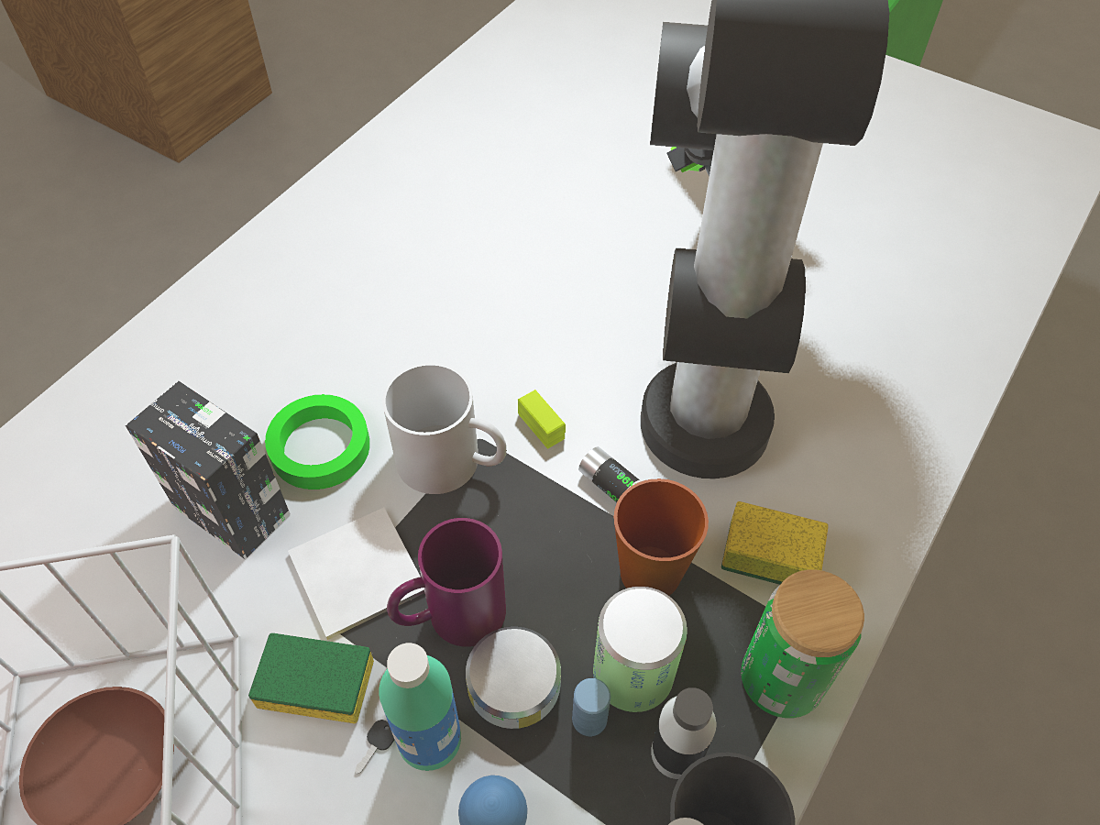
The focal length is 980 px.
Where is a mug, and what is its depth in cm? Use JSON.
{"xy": [434, 410], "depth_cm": 104.2}
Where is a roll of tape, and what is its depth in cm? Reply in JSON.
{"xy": [330, 468], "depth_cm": 100.7}
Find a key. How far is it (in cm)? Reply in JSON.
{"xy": [377, 742], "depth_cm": 86.5}
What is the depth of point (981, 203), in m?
1.28
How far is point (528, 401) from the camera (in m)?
1.05
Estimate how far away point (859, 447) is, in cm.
105.6
